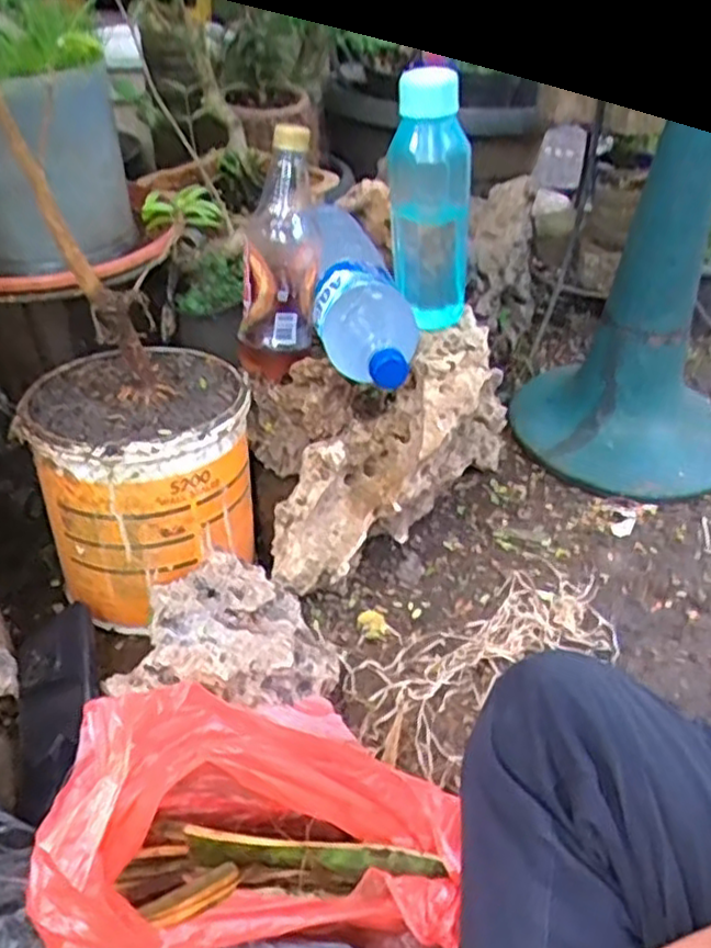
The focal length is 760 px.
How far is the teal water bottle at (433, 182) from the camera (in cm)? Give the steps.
Edge pixels: (428, 66), (428, 332)
Physical size ≈ 25.1 cm
Size in the image = 332 - 66 = 266 px
Distance from the camera = focal length * physical size / size in the image = 760 * 25.1 / 266 = 71.7 cm
